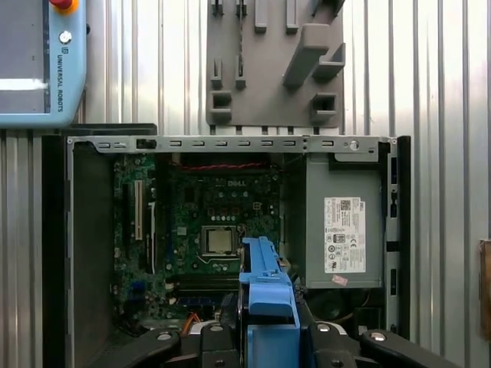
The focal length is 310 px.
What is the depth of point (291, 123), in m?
0.461
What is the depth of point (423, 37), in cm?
47.1
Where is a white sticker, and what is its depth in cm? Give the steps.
Position in the image: (345, 247)
Opposite edges: (345, 198), (345, 273)
Size in the image = 273 - 198 = 75 px
True size ≈ 7.7 cm
Depth = focal length × true size / size in the image = 310 × 7.7 / 75 = 31.8 cm
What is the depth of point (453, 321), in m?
0.469
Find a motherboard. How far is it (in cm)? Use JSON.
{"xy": [182, 218], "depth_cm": 44.7}
